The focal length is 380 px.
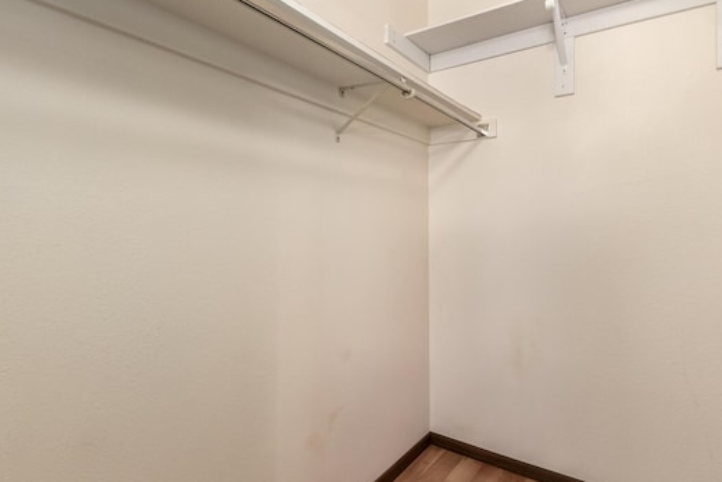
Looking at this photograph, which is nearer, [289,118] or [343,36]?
[343,36]

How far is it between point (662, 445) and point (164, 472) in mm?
1920

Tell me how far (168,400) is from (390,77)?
120 cm

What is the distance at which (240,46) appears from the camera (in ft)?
3.76

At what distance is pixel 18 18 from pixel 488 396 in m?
2.30

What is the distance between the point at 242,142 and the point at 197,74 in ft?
0.74

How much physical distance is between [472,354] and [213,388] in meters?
1.46

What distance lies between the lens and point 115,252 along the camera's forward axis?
87 cm

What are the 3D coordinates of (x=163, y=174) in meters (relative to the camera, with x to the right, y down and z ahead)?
(-0.52, -0.18, 0.96)

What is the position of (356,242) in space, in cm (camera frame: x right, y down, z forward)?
(-3, 0, 166)

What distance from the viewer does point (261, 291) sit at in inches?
48.6

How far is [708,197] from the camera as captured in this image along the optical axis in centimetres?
161

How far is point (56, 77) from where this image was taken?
0.77m

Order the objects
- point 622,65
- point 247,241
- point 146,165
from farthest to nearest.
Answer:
point 622,65, point 247,241, point 146,165

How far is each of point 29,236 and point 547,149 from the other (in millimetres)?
2009

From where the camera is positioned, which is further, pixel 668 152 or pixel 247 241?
pixel 668 152

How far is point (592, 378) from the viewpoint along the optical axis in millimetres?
1838

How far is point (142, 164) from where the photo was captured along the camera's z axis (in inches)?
36.2

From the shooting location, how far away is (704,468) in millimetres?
1646

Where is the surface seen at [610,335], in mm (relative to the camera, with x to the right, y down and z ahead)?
(1087, 414, 1798)

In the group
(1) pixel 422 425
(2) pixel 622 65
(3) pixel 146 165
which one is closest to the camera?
(3) pixel 146 165

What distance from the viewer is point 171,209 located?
0.98 meters
